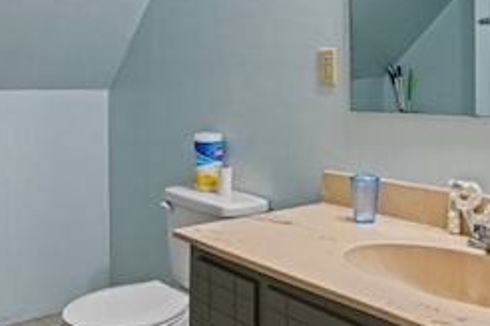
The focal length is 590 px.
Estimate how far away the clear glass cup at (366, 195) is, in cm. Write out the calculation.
Opposite edges: (364, 172), (364, 223)
Physical size ≈ 13.4 cm
Apparent size = 223 - 172 = 51 px
Distance from the camera = focal length · physical size / apparent size = 590 · 13.4 / 51 = 155.0 cm
